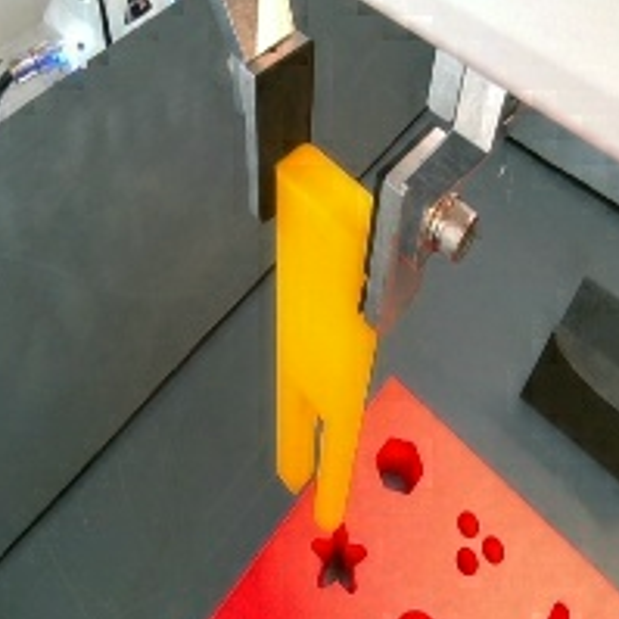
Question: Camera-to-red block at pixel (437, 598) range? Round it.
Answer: That's 32 centimeters.

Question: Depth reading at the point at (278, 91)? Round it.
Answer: Somewhere near 14 centimeters.

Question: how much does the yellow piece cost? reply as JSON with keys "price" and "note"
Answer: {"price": null, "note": "can't tell the price from a photo"}

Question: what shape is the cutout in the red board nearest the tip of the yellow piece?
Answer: a star

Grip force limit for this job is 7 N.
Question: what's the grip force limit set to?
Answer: 7 N

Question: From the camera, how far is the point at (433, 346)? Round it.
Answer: 47 centimeters or so.

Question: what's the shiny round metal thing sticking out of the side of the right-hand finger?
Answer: a bolt or screw head

